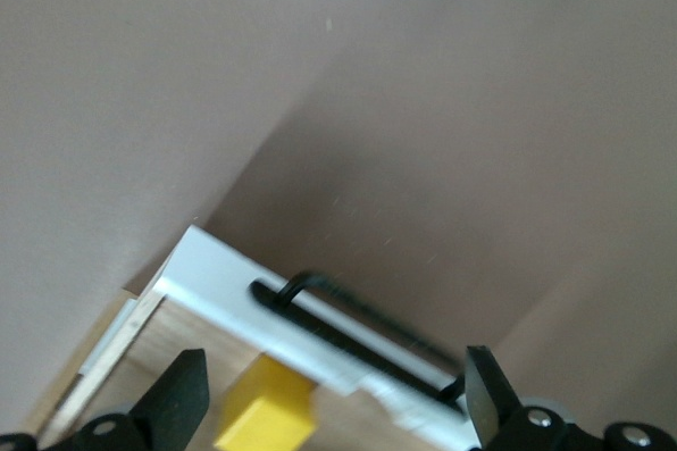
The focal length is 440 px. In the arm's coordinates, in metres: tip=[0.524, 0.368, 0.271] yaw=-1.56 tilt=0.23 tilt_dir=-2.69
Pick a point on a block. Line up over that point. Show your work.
Block: pixel (268, 419)
Spot straight below the gripper: (322, 165)
Gap right in the picture ~ -0.045 m
Gap up in the picture ~ -0.128 m
Picture right, in the arm's axes = (cos(yaw), sin(yaw)) = (cos(-1.56), sin(-1.56)) = (0.011, -1.000)
Picture up, in the arm's axes = (-sin(yaw), cos(yaw)) = (1.000, 0.011)
Move = gap right * picture right + gap up * picture up = -0.045 * (0.011, -1.000) + (-0.128) * (1.000, 0.011) = (-0.128, 0.044) m
Goal = tip + move = (0.524, 0.368) + (-0.128, 0.044) = (0.396, 0.412) m
Distance to move = sqrt((-0.128)**2 + 0.044**2) = 0.135 m
Lined up before moving (within 0.02 m)? 0.135 >= 0.02, so no
